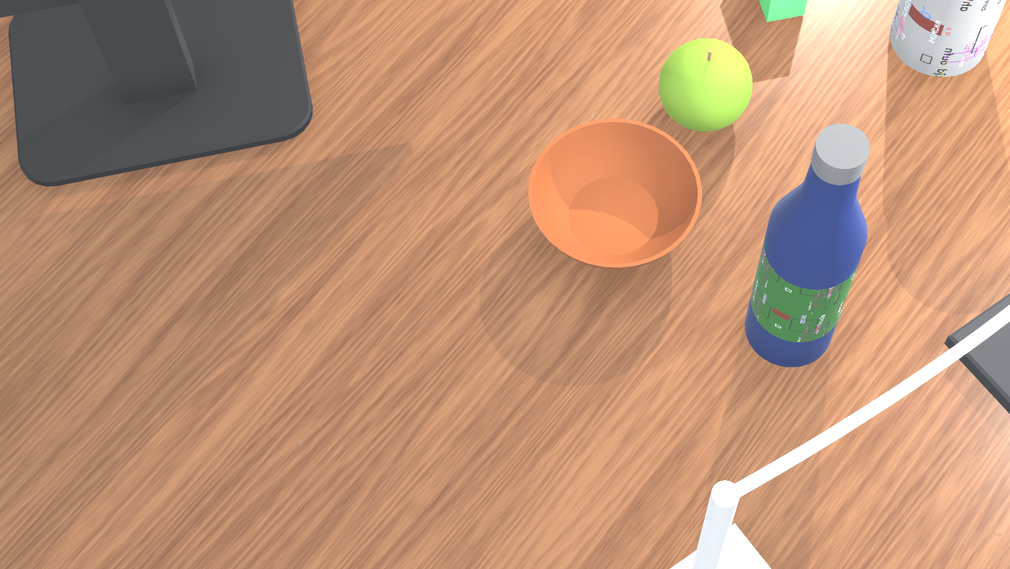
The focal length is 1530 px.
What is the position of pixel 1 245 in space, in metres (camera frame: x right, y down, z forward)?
(-0.365, -0.028, 1.107)

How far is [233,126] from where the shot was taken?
1.14m

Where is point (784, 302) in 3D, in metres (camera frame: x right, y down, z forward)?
(0.177, 0.012, 0.966)

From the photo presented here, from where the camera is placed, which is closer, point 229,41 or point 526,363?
point 526,363

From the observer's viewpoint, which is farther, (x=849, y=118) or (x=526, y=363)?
(x=849, y=118)

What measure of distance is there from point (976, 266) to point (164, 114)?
0.60 metres

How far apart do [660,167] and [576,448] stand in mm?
218

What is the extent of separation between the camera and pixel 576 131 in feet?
3.58

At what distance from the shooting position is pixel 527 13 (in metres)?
1.19

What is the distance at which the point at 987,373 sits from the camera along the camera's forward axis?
1019 mm

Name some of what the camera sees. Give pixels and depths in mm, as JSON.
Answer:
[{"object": "bowl", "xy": [615, 193], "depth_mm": 1106}]

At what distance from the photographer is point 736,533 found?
38.35 inches

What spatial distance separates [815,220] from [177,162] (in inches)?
19.31

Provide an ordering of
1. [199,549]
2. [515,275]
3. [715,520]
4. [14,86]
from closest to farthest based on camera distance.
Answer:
[715,520] → [199,549] → [515,275] → [14,86]

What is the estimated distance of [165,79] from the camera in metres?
1.13

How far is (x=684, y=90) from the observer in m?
1.09

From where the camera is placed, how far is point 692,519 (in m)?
0.99

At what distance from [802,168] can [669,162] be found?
0.10m
